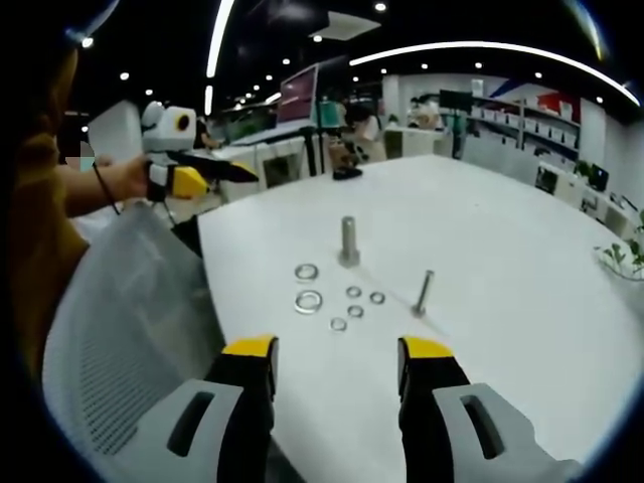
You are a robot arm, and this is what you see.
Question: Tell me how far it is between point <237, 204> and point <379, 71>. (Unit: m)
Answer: about 4.859 metres

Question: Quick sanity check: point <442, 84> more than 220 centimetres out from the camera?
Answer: yes

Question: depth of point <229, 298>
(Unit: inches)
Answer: about 10.1 inches

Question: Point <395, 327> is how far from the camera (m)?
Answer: about 0.205 metres

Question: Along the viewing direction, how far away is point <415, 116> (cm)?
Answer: about 300.3 centimetres

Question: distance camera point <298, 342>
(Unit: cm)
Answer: about 20.0 centimetres

